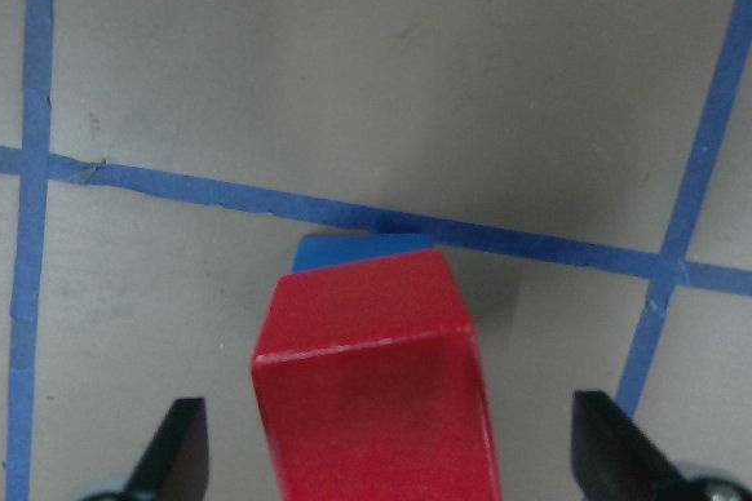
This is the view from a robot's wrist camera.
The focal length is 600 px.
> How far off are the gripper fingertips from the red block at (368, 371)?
roughly 0.038 meters
